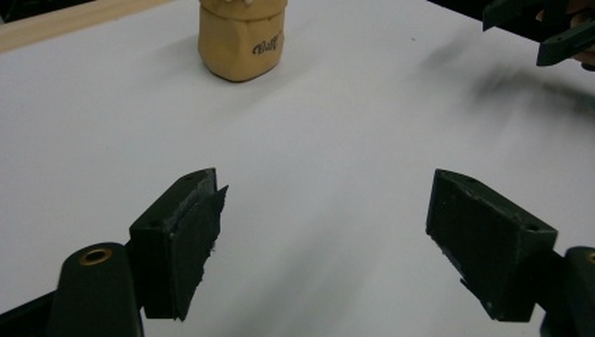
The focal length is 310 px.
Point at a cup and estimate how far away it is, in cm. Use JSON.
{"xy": [242, 42], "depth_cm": 26.3}
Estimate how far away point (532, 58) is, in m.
0.409
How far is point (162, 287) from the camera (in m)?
0.069
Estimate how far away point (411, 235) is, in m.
0.215
